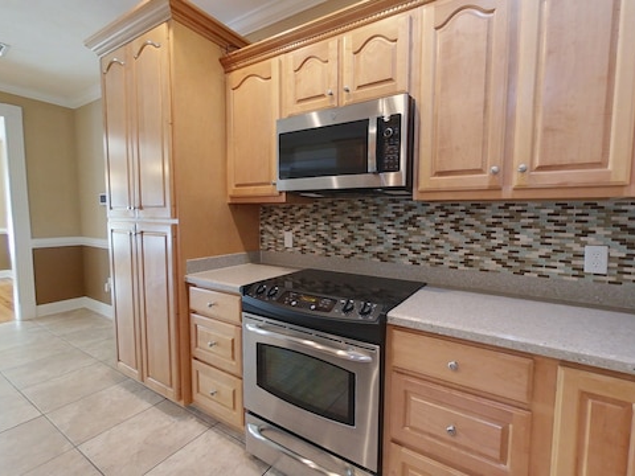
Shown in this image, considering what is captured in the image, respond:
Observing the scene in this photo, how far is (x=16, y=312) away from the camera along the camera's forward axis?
3925mm

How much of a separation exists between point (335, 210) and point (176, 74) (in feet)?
3.98

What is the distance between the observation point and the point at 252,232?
2.38 meters

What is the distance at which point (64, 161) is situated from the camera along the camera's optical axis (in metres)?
4.13

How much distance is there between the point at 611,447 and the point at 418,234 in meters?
1.11

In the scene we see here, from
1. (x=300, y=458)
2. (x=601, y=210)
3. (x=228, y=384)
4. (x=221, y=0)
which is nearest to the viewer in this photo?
(x=601, y=210)

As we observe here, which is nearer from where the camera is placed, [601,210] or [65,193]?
[601,210]

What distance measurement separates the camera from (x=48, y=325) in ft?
12.0

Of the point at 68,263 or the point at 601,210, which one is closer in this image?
the point at 601,210

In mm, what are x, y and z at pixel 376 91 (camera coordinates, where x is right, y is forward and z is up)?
(291, 1494, 706)

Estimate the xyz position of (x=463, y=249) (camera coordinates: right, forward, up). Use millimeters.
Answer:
(772, 1595, -59)

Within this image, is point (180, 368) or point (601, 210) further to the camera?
point (180, 368)

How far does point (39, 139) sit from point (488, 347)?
508 cm

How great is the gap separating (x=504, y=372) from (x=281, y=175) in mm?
1392

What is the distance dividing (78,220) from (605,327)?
527 centimetres

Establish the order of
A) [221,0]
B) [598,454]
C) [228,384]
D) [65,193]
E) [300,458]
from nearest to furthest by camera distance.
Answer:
[598,454] → [300,458] → [228,384] → [221,0] → [65,193]

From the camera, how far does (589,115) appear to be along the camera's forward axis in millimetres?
1053

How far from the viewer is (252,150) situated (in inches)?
78.0

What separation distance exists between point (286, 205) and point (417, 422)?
157 centimetres

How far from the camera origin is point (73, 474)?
1.62 meters

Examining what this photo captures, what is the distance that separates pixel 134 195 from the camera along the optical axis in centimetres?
213

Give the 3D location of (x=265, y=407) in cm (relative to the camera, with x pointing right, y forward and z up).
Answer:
(-26, 162, -87)

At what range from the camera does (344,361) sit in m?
1.31
